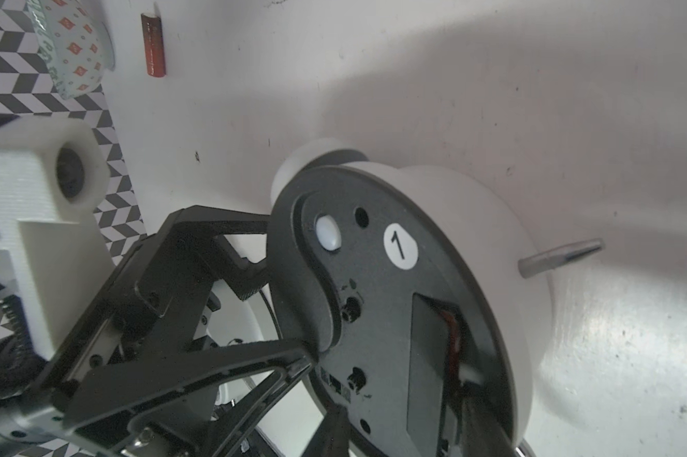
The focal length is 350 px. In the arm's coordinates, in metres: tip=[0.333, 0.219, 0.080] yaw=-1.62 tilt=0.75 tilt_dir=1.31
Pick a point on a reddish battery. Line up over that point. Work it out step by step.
Reddish battery: at (454, 337)
Where the gripper would land: (418, 389)
Error right in the picture ≈ 0.010 m
Error up in the picture ≈ 0.023 m
Picture right, in the arm's axes = (cos(yaw), sin(yaw)) = (cos(-1.62), sin(-1.62)) = (-0.049, -0.999)
Picture up, in the arm's axes = (-sin(yaw), cos(yaw)) = (0.999, -0.049)
Move = error right × picture right + error up × picture up = 0.010 × (-0.049, -0.999) + 0.023 × (0.999, -0.049) = (0.022, -0.011) m
Target = tip + move = (0.333, 0.219) + (0.022, -0.011) = (0.355, 0.208) m
Distance to move = √(0.022² + (-0.011)²) = 0.025 m
Lined up before moving (within 0.02 m)? 0.025 ≥ 0.02, so no
